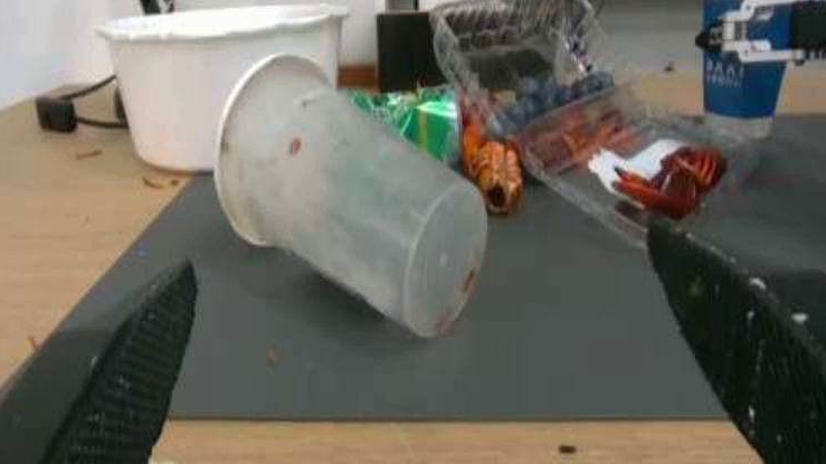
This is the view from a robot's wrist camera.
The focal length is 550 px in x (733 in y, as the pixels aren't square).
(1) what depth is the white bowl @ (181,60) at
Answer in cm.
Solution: about 41.9 centimeters
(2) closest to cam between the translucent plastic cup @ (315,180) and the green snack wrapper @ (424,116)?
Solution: the translucent plastic cup
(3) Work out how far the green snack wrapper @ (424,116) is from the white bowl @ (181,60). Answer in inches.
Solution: about 7.4 inches
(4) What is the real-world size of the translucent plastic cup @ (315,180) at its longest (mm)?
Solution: about 152 millimeters
